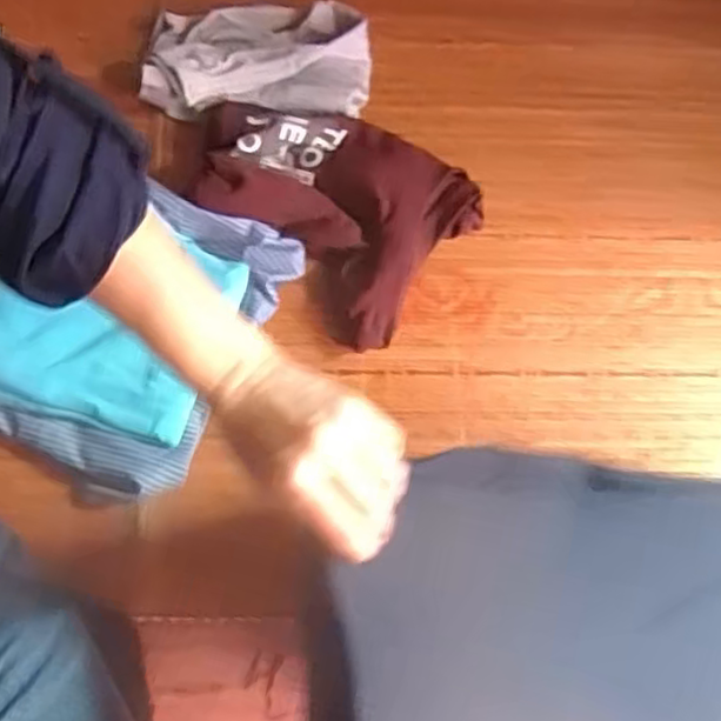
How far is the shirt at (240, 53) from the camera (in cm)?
76.3
